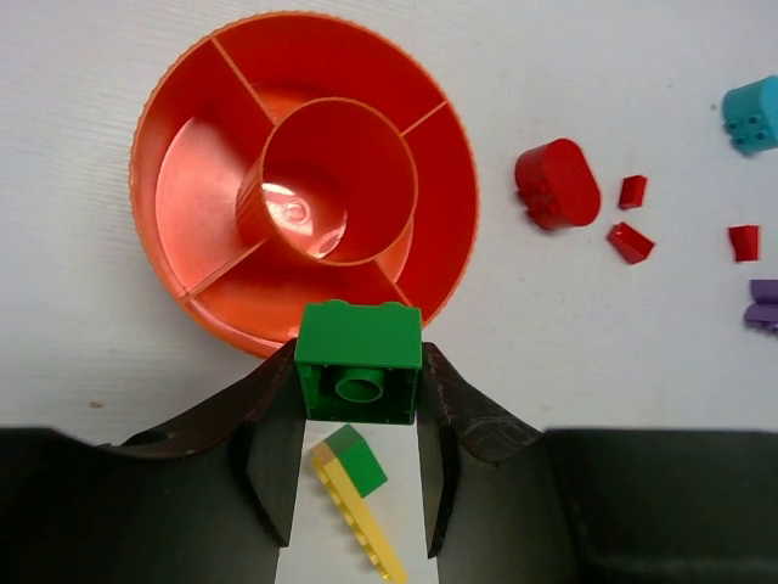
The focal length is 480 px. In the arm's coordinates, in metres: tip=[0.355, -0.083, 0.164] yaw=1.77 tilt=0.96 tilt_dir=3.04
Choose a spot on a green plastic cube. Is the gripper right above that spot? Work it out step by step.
Green plastic cube: at (358, 353)
Where the gripper would land: (362, 350)
Offset right in the image ≈ -0.009 m
Offset up in the image ≈ 0.002 m
Image right, in the arm's axes = (cos(yaw), sin(yaw)) = (cos(1.77), sin(1.77)) = (-0.198, 0.980)
Image up, in the arm's axes = (-sin(yaw), cos(yaw)) = (-0.980, -0.198)
Move = offset right * image right + offset up * image up = -0.009 * (-0.198, 0.980) + 0.002 * (-0.980, -0.198) = (0.000, -0.009) m
Target = tip + move = (0.355, -0.083) + (0.000, -0.009) = (0.355, -0.092) m
Distance to move = sqrt(0.000^2 + (-0.009)^2) = 0.009 m
Lined up (within 0.02 m)? 0.009 < 0.02, so yes
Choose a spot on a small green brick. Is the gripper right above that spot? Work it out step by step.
Small green brick: at (347, 443)
Where the gripper would land: (362, 350)
Offset right in the image ≈ 0.038 m (as if seen from straight overhead; perspective puts the point's pixel left of the landing spot)
Offset up in the image ≈ -0.068 m
Image right, in the arm's axes = (cos(yaw), sin(yaw)) = (cos(1.77), sin(1.77)) = (-0.198, 0.980)
Image up, in the arm's axes = (-sin(yaw), cos(yaw)) = (-0.980, -0.198)
Move = offset right * image right + offset up * image up = 0.038 * (-0.198, 0.980) + (-0.068) * (-0.980, -0.198) = (0.059, 0.051) m
Target = tip + move = (0.355, -0.083) + (0.059, 0.051) = (0.414, -0.032) m
Distance to move = sqrt(0.059^2 + 0.051^2) = 0.078 m
Lined up (within 0.02 m)? 0.078 >= 0.02, so no
